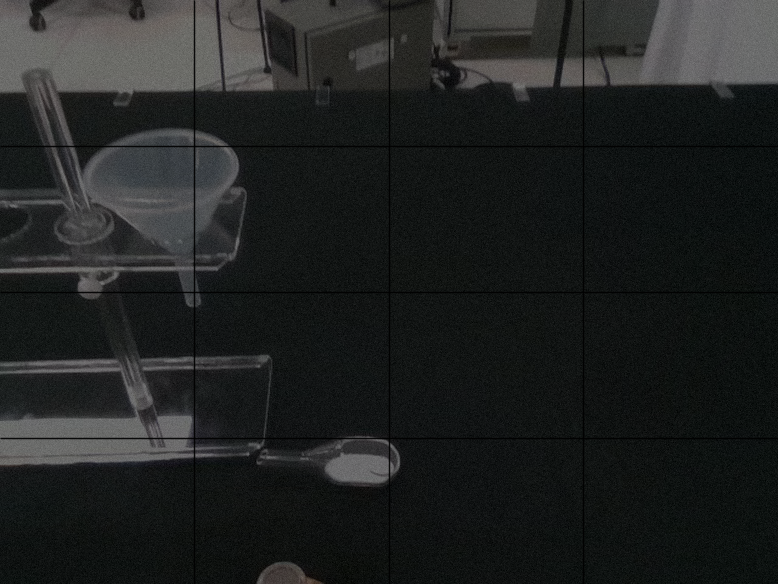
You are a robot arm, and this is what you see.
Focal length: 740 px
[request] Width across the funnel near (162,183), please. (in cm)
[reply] The funnel near (162,183): about 7.9 cm.
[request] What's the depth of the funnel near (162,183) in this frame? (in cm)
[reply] It's about 47.9 cm away.
